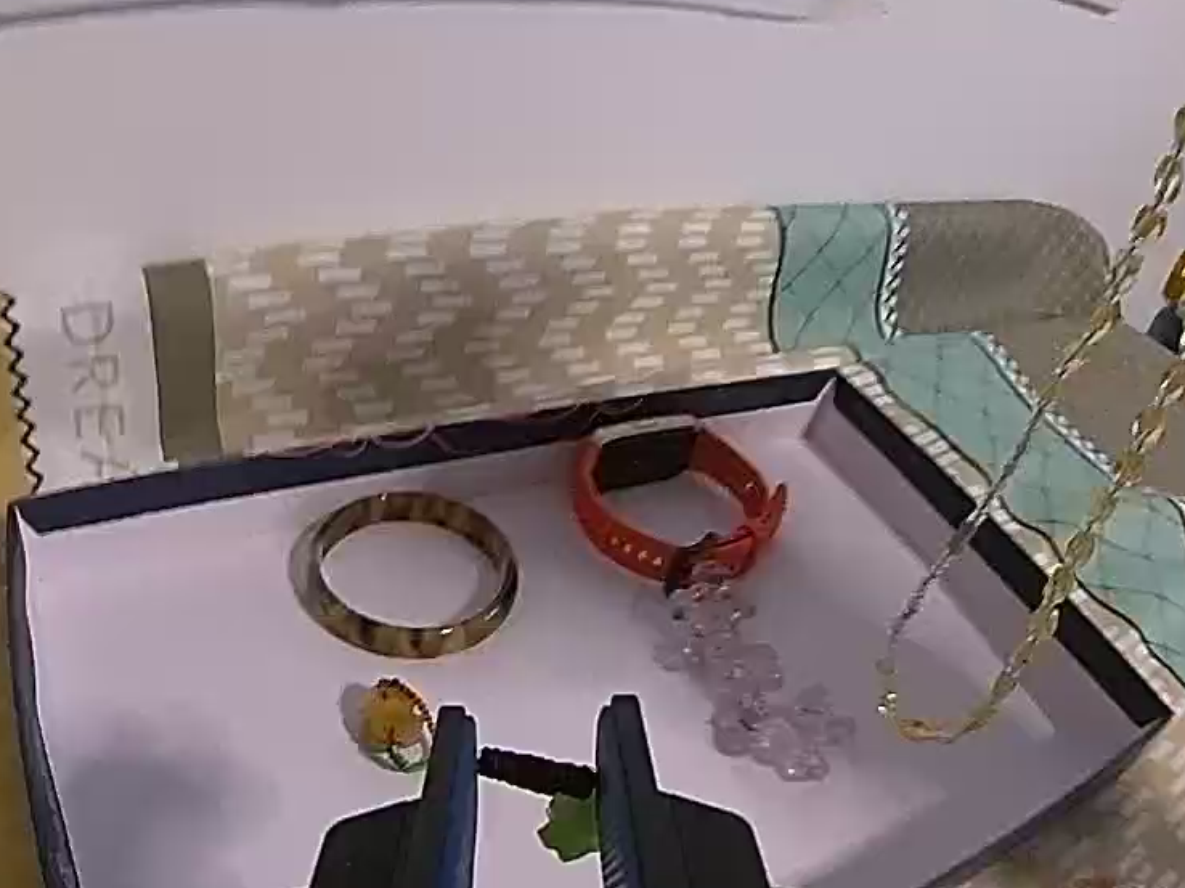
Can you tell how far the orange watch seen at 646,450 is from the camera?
From the lens, the orange watch seen at 646,450 is about 331 mm away.
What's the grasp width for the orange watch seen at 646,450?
A grasp on the orange watch seen at 646,450 requires a jaw opening of about 67 mm.
